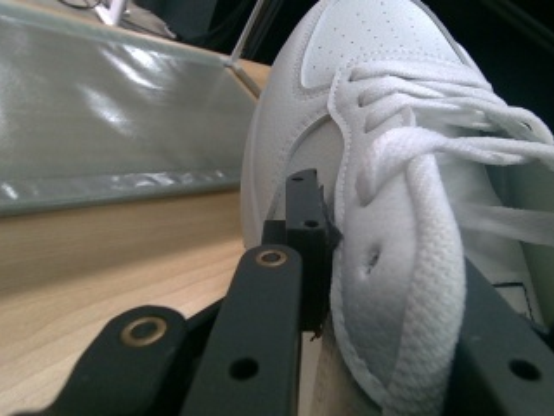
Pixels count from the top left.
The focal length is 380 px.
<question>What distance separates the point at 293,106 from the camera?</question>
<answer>Approximately 5.7 inches</answer>
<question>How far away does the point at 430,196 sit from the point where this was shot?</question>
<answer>Approximately 2.8 inches</answer>
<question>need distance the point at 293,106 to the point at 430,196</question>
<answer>Approximately 3.3 inches</answer>
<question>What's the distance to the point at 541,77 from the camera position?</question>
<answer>Approximately 40.0 inches</answer>
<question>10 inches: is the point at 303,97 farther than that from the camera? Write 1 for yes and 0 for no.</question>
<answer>0</answer>
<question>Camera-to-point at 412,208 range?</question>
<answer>Approximately 2.9 inches</answer>
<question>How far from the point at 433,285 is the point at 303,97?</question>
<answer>Approximately 3.9 inches</answer>
